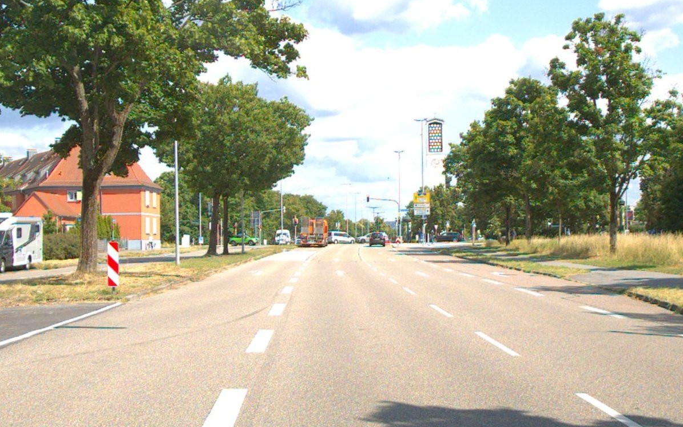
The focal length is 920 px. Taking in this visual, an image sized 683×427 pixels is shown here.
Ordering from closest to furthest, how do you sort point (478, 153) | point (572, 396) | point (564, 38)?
point (572, 396) → point (564, 38) → point (478, 153)

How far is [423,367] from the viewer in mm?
10757

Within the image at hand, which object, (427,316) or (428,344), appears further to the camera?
(427,316)

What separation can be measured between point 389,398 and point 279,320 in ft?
26.8

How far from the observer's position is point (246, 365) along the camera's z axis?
10.7 meters

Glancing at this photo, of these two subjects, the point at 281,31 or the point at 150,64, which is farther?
the point at 281,31

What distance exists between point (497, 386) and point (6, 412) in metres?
4.76

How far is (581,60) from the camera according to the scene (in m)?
52.7

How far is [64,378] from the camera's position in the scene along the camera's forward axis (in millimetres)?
9780

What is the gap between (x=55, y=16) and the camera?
83.7ft

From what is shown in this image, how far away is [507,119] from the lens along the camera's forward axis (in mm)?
69372

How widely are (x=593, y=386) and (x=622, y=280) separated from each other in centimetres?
2225

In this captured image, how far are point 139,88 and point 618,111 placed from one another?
34.1 m

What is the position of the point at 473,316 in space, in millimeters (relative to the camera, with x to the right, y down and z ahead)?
(2552, 1900, 17754)

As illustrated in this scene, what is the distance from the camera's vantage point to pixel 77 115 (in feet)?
97.5

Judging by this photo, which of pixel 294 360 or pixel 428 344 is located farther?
pixel 428 344

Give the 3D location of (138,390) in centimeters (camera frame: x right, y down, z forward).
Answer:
(-200, 166, 908)

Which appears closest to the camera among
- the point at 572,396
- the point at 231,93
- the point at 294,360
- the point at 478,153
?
the point at 572,396

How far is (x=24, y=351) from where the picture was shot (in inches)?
467

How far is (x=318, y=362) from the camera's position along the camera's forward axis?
36.4 ft

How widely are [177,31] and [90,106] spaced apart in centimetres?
353

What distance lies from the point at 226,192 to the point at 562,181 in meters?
25.8

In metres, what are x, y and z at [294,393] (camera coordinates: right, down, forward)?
(-0.45, 1.67, 8.97)
